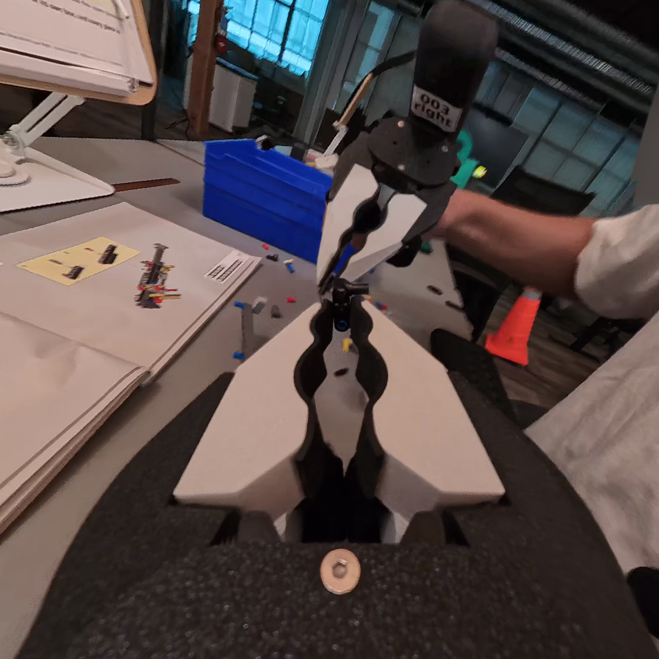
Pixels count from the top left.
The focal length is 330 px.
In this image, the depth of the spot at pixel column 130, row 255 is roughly 367 millimeters.
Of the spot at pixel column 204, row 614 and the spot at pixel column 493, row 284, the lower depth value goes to the spot at pixel column 204, row 614.
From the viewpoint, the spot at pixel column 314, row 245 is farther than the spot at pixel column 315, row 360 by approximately 424 millimeters.
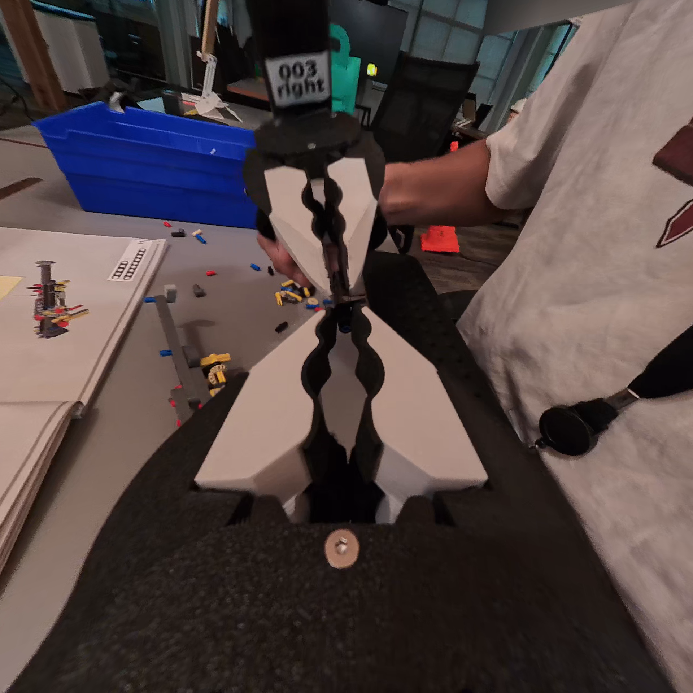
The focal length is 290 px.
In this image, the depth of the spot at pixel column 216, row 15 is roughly 1106 millimeters.
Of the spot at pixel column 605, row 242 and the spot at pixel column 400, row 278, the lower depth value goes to the spot at pixel column 605, row 242.
